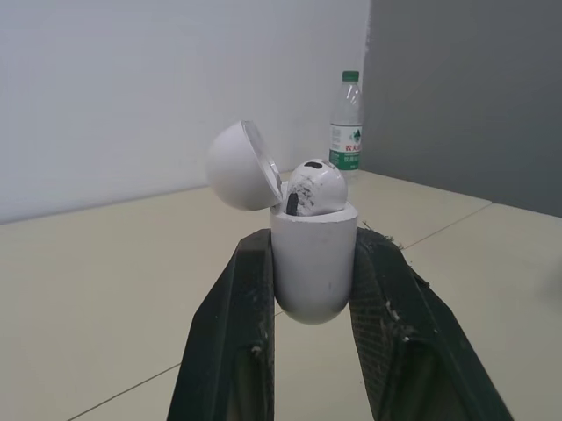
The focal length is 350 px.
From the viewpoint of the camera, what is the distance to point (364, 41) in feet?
2.978

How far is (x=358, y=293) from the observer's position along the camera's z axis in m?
0.079

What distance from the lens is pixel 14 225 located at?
1.651 ft

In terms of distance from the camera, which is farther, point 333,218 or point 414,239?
point 414,239

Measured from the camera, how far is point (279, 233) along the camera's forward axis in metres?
0.080

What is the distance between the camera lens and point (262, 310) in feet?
0.208

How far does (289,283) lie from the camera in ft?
0.265

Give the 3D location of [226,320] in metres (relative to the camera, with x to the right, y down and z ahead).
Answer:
(-0.010, 0.020, 0.063)

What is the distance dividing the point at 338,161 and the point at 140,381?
0.562 meters

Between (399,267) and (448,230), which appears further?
(448,230)

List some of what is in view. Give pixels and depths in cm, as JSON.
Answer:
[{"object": "earbud case", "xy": [314, 268], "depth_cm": 7.8}]

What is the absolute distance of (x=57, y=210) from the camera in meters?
0.576

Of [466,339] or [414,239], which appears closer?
[466,339]

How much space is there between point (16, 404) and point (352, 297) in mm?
267

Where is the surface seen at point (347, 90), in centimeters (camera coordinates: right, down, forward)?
(12.9, -23.7, 68.0)

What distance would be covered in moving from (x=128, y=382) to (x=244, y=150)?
0.247 meters

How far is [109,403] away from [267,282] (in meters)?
0.231

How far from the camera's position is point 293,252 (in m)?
0.078
